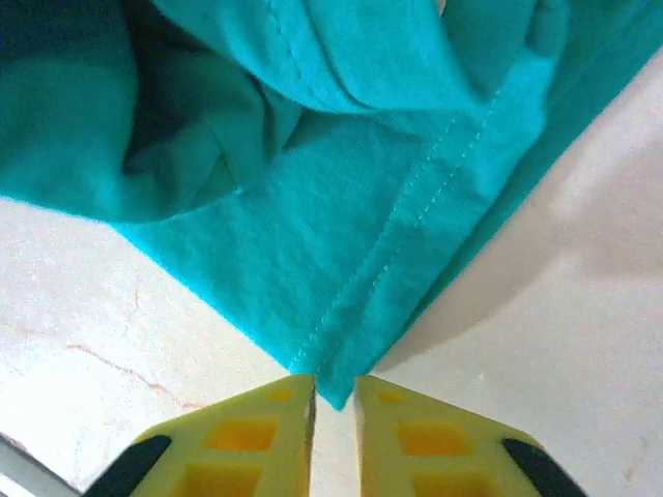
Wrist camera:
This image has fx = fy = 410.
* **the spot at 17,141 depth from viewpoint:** 5.7 cm
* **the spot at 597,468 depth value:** 10.3 cm
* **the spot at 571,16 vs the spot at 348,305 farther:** The spot at 348,305
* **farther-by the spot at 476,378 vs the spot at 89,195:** 3.9 cm
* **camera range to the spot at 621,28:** 7.7 cm
